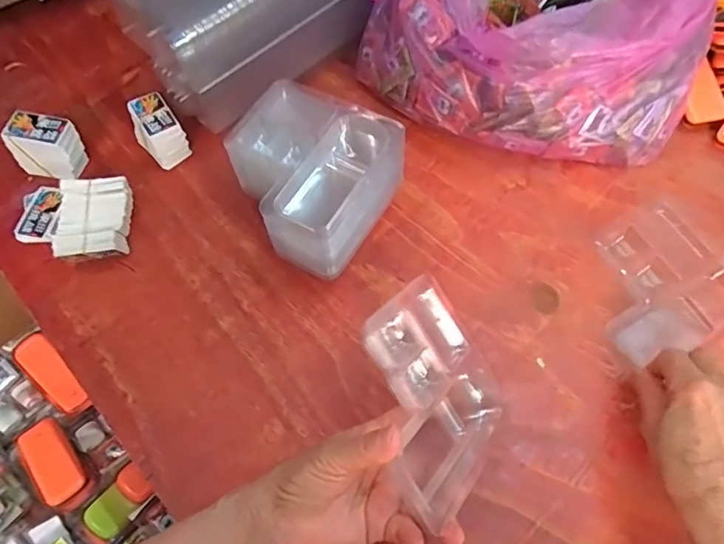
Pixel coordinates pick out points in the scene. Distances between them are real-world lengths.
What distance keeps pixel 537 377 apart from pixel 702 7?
0.340m

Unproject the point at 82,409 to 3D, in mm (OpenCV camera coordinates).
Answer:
(-335, 164, 614)

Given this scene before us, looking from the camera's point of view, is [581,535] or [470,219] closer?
[581,535]

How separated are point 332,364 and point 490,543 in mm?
168

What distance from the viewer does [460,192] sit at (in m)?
0.489

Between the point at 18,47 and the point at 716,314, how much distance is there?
0.750m

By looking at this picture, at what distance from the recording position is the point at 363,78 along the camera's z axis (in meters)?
0.544

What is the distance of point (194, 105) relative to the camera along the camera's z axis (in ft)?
1.660

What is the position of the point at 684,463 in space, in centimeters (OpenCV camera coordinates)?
(19.6, 11.6, 31.1)

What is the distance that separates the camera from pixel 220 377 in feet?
1.335

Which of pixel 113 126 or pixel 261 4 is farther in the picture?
pixel 113 126

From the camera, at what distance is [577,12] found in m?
0.390

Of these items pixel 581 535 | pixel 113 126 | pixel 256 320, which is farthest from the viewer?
pixel 113 126

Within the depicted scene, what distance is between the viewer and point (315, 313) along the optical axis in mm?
432

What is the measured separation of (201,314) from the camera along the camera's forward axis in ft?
1.415

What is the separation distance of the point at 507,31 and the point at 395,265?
206 mm

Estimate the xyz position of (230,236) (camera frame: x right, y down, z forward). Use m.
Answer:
(-0.121, -0.032, 0.471)

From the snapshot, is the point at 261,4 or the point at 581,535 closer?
the point at 581,535

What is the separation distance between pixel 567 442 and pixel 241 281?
29.1 cm

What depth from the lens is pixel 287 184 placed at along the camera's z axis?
1.301 feet

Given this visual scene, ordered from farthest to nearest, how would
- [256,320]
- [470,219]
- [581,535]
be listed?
[470,219], [256,320], [581,535]

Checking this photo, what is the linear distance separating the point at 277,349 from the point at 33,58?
472 millimetres

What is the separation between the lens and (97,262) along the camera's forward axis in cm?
45.4
